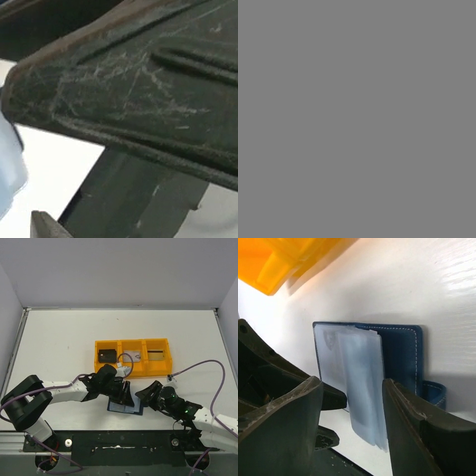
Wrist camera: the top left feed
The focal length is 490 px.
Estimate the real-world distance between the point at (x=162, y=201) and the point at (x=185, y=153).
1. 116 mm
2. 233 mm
2
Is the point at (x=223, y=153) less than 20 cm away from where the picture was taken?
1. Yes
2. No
1
